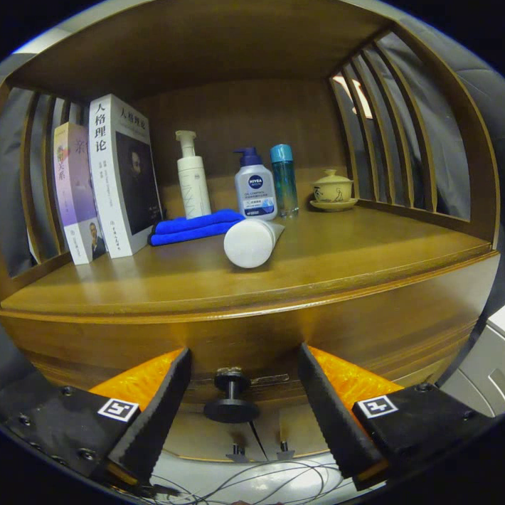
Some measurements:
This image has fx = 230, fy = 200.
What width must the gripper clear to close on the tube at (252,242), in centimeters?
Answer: Best guess: 3.7 centimeters.
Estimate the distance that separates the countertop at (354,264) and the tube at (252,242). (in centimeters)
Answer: About 7.8 centimeters apart.
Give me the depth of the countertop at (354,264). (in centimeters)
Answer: It's roughly 15.9 centimeters from the lens.
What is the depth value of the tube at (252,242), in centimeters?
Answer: It's about 16.7 centimeters away.
